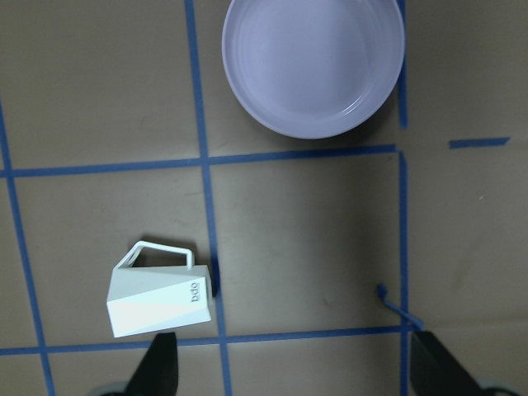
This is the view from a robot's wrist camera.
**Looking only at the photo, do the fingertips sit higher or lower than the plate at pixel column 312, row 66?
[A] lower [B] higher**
A

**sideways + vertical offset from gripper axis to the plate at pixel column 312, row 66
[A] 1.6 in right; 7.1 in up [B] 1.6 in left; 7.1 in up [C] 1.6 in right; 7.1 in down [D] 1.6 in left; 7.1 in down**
A

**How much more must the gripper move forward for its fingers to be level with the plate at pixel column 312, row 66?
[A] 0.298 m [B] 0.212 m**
A

